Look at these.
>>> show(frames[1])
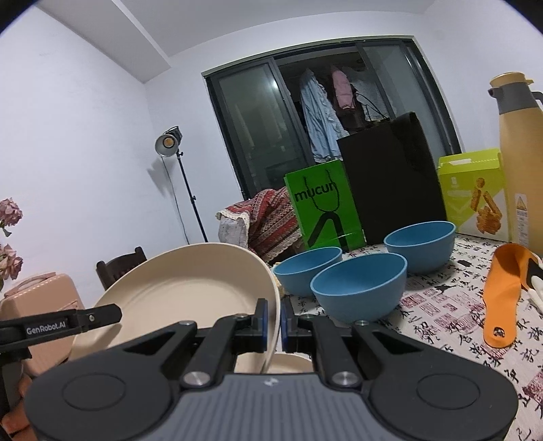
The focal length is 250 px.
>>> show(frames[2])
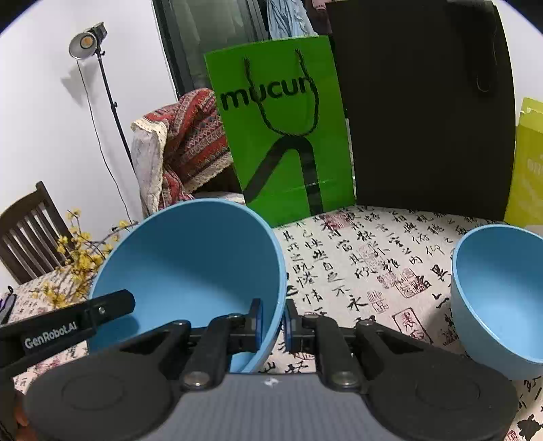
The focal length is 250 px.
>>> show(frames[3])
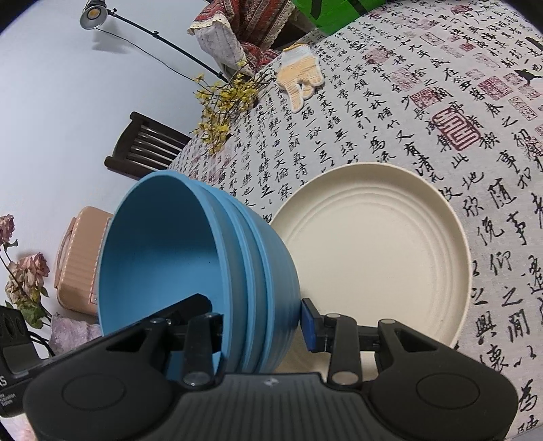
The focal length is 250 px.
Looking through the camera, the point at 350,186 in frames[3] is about 0.8 feet away.
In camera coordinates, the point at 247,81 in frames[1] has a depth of 6.8 feet.
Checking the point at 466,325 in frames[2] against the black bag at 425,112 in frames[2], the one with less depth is the point at 466,325 in frames[2].
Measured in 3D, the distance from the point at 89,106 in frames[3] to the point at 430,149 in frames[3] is 4.7 feet.
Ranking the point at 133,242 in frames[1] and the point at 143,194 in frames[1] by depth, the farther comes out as the point at 143,194 in frames[1].
